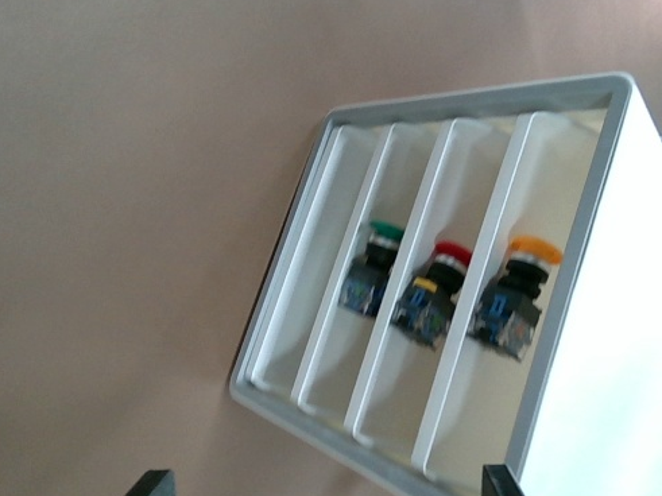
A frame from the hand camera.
Assuming the camera doesn't move, which way should the button at (518, 297) be pushed sideways so it sits in the horizontal centre of the image?
left

Does a forward translation of 8 cm leave the gripper's fingertips short of the point level with the button at (518, 297)? Answer yes or no.
yes

If the robot moves its gripper to the right, does the gripper move away from the drawer at (564, 291)? Answer yes or no.
no

